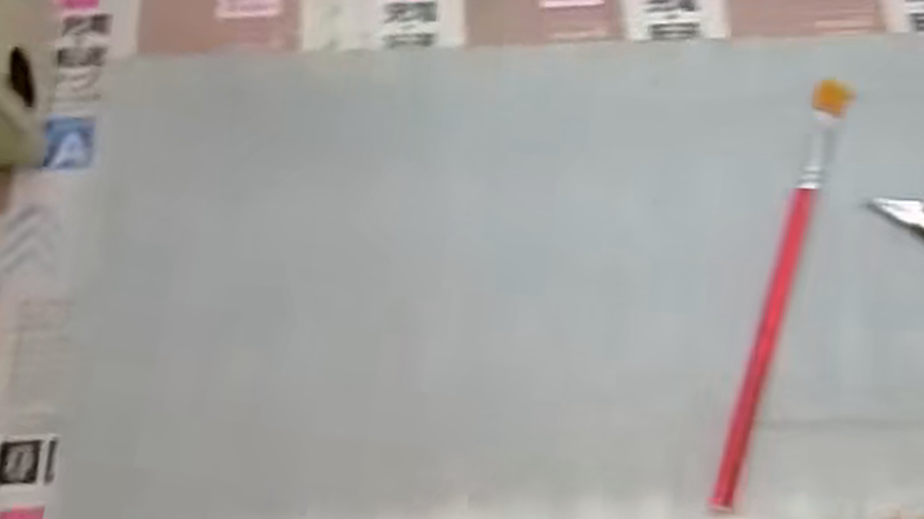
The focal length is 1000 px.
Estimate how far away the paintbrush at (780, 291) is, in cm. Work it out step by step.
Edges: (838, 80), (712, 510)
Real span across the line of sight ≈ 14.5 cm
Span in the image = √((838 − 712)² + (510 − 80)²) = 448 px
Depth = focal length × real span / span in the image = 1000 × 14.5 / 448 = 32.4 cm
